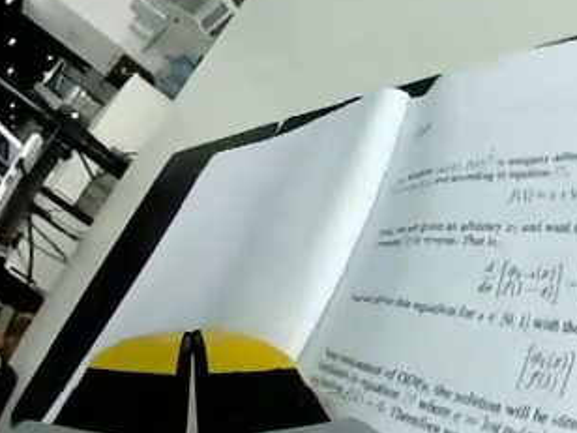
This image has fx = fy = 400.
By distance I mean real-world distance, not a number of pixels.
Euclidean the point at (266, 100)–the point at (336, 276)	19.0 cm
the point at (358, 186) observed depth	13.3 cm
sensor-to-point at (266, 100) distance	27.6 cm
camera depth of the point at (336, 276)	11.7 cm
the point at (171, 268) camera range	22.2 cm
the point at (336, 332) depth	10.5 cm
